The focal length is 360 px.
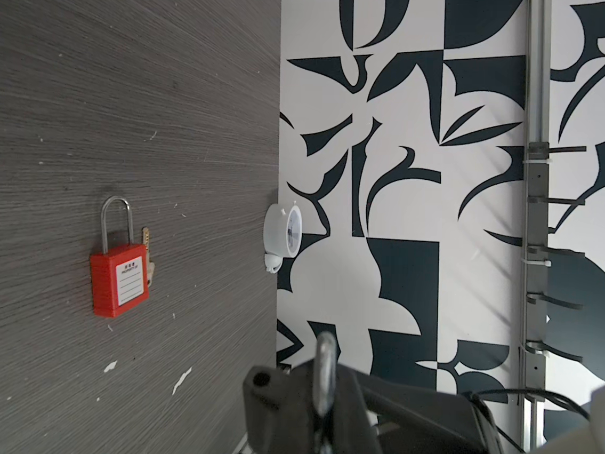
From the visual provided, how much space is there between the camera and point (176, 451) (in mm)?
416

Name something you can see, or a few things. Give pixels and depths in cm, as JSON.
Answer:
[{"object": "red padlock", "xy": [119, 283], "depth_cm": 29.3}]

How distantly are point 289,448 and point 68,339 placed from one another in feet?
0.88

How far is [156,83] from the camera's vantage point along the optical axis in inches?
13.28

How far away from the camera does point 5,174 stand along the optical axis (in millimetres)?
223

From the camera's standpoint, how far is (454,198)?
632 mm

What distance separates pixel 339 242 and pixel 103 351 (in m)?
0.47

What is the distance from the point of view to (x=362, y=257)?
0.69 metres

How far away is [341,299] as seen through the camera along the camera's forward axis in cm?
71.7

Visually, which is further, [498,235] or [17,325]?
[498,235]

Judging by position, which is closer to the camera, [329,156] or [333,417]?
[333,417]

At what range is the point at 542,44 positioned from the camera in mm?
543

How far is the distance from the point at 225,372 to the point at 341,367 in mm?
453

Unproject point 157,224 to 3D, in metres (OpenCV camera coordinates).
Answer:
(-0.140, -0.004, 0.358)

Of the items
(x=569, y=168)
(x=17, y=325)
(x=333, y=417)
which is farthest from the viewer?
(x=569, y=168)

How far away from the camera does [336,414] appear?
0.259ft

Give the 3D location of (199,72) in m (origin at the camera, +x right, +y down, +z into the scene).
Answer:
(-0.117, -0.166, 0.400)

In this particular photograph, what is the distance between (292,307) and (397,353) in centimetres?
22.0
